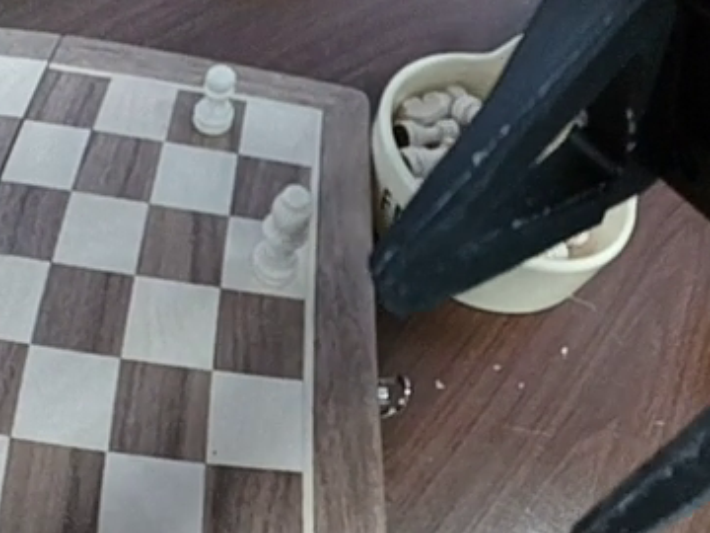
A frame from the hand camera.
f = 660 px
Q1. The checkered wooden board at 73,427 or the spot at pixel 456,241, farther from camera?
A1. checkered wooden board at 73,427

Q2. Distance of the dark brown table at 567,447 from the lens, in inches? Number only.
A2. 10.0

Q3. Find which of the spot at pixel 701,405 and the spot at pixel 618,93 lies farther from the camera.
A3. spot at pixel 701,405

